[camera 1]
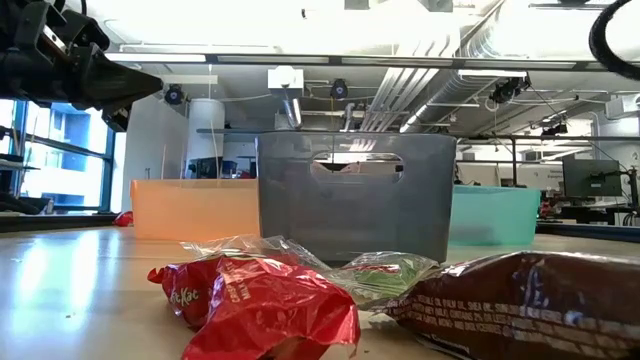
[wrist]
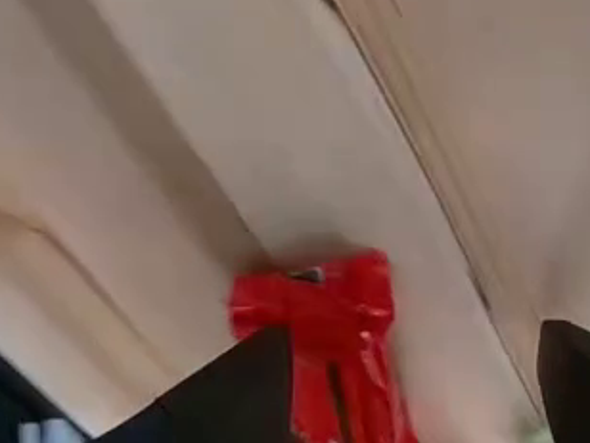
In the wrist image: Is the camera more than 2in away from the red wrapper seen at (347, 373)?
yep

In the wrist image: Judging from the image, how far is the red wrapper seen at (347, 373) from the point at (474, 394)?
about 1.2in

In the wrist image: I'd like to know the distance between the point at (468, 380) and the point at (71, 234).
about 3.5in

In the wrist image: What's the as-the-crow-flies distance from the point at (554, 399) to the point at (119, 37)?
about 3.5in

